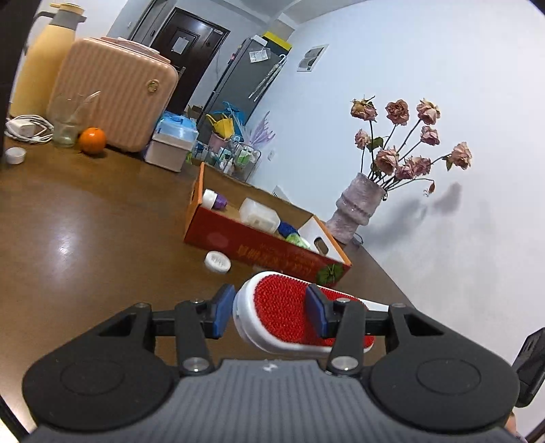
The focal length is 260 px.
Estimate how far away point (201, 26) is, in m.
3.389
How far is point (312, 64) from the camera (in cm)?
200.8
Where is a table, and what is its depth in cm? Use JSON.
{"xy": [84, 238], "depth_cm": 26.4}
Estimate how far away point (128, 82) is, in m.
0.431
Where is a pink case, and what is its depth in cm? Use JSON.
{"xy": [115, 93], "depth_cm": 43.3}
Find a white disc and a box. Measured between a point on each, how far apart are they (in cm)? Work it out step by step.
White disc: at (217, 261), depth ≈ 37.9 cm
Box: at (259, 246), depth ≈ 41.8 cm
Difference across the image ≈ 6.5 cm
Depth difference = 41.8 - 37.9 = 3.9 cm
Total distance = sqrt(difference across the image^2 + depth difference^2) = sqrt(6.5^2 + 3.9^2) = 7.6 cm
